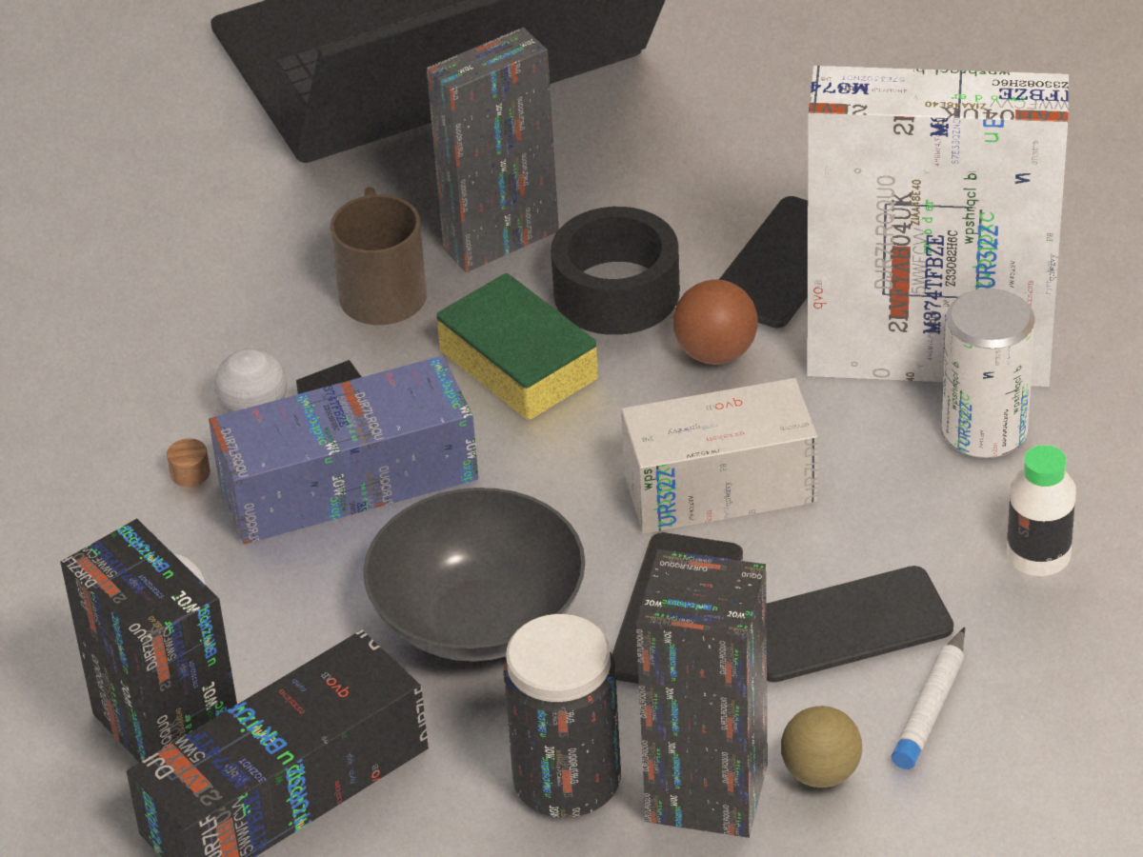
Query: the box at (x=147, y=640) vs the ball at (x=715, y=322), which is further away
Format: JSON
Result: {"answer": "ball"}
Query: Calculate the distance from the spot at (x=503, y=238) to the ball at (x=715, y=322). Use meters. Format: JSON
Result: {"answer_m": 0.23}
Query: Say which is nearer to the lens: the spot at (x=185, y=99) or the spot at (x=249, y=501). Format: JSON
Result: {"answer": "spot at (x=249, y=501)"}
Query: Guess how far the spot at (x=860, y=763) is from the lens. Use meters. Format: JSON
Result: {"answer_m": 2.39}
Query: the depth at the spot at (x=772, y=107)? Use meters. Format: JSON
Result: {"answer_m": 2.93}
Query: Determine whether the spot at (x=503, y=238) is positioned at a distance of less than 1 metre from the camera. Format: JSON
Result: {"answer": false}
Query: What is the depth value of the spot at (x=251, y=469)? Use meters. Format: JSON
Result: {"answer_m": 2.54}
